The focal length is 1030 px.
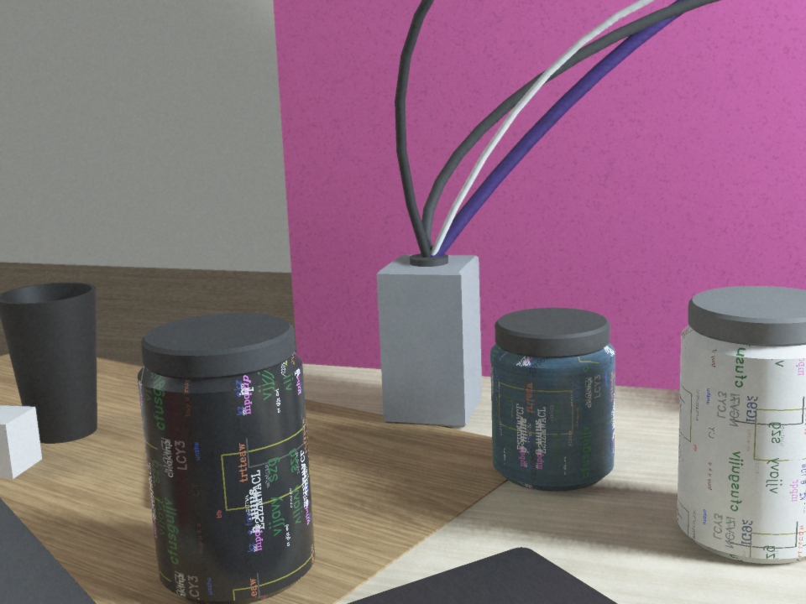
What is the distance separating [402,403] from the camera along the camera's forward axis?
0.790 metres

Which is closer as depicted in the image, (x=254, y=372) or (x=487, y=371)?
(x=254, y=372)

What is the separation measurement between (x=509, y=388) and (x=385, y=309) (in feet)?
0.498

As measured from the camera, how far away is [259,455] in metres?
0.522

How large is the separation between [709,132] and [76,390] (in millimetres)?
669

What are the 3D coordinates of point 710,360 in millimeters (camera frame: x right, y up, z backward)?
(163, -31, -549)

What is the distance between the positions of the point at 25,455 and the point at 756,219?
0.737 metres

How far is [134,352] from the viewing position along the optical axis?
4318 millimetres

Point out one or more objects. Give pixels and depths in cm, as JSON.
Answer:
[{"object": "cup", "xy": [54, 356], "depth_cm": 76.4}]

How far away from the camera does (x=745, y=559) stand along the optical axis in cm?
56.4

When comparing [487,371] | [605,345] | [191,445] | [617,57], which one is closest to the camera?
[191,445]

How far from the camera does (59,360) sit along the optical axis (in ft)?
2.513

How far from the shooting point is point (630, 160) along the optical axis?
1091mm

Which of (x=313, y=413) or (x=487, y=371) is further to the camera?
(x=487, y=371)

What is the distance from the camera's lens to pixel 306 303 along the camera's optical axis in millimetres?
1264

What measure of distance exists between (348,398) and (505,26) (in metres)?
0.471

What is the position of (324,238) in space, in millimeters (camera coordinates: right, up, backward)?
(-94, 76, -1235)

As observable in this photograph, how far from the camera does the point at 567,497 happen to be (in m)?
0.656
